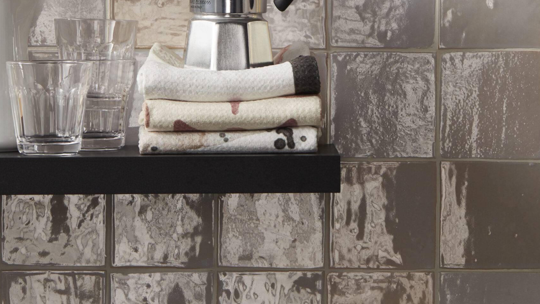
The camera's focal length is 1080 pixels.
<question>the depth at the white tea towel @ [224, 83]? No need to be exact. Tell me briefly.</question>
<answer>The camera sees the white tea towel @ [224, 83] at a depth of 37 inches.</answer>
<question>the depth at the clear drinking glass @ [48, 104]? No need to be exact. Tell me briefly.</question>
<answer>The camera sees the clear drinking glass @ [48, 104] at a depth of 37 inches.</answer>
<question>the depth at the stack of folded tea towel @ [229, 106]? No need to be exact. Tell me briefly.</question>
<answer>The camera sees the stack of folded tea towel @ [229, 106] at a depth of 37 inches.</answer>
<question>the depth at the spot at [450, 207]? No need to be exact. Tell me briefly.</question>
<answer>The camera sees the spot at [450, 207] at a depth of 44 inches.</answer>
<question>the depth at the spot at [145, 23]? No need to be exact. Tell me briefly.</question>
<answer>The camera sees the spot at [145, 23] at a depth of 44 inches.</answer>
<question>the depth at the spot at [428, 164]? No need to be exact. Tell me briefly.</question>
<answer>The camera sees the spot at [428, 164] at a depth of 44 inches.</answer>
